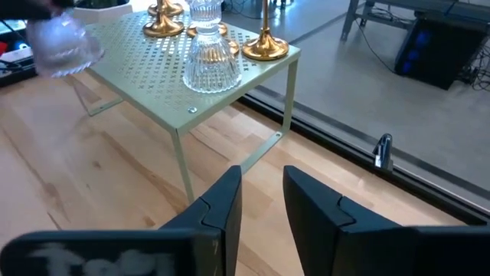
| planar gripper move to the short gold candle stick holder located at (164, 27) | Left 13.8 centimetres / up 7.9 centimetres. |
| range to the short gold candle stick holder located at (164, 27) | 39.4 centimetres. |
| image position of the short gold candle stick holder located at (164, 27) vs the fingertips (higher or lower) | Higher. |
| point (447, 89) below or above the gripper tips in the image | Above. |
